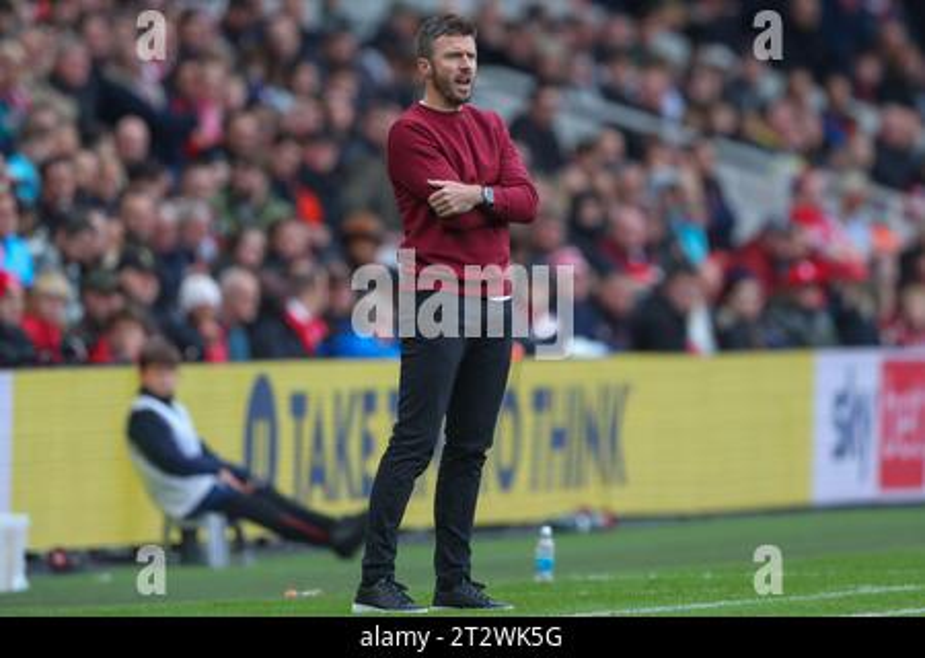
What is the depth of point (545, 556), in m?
13.422
